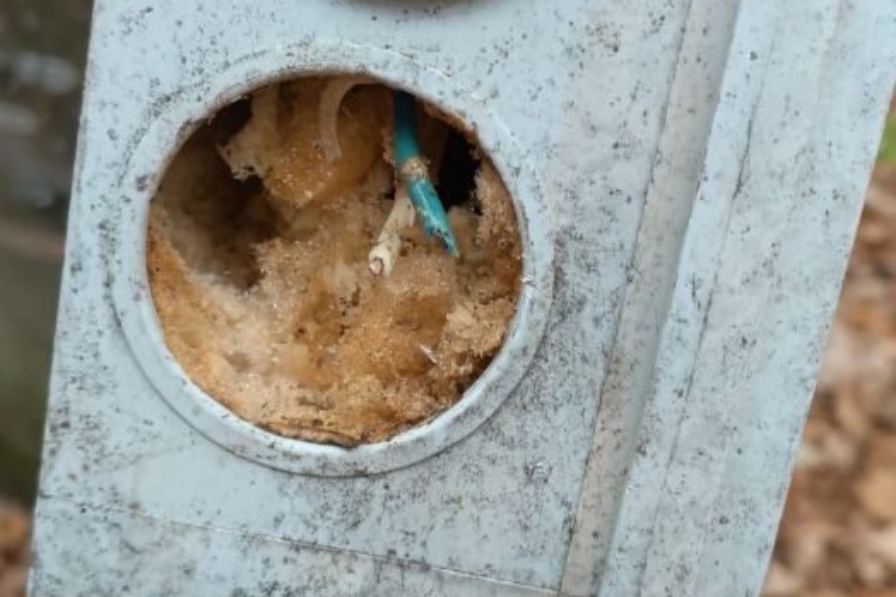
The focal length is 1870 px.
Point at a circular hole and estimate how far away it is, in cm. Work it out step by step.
Pixel: (332, 259)
Edges: (161, 180), (503, 337)
Size in pixels = sqrt((503 - 161)**2 + (337 - 180)**2) = 376 px
Actual size ~ 4.6 cm
Distance from the camera = focal length * actual size / size in pixels = 1870 * 4.6 / 376 = 22.9 cm
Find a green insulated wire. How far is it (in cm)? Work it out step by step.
Pixel: (418, 173)
Edges: (395, 89), (447, 252)
Size in pixels = sqrt((447 - 395)**2 + (252 - 89)**2) = 171 px
Actual size ~ 2.0 cm
Distance from the camera = focal length * actual size / size in pixels = 1870 * 2.0 / 171 = 21.9 cm
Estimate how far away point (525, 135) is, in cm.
21.0
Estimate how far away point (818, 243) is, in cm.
21.1
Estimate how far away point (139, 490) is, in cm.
22.3
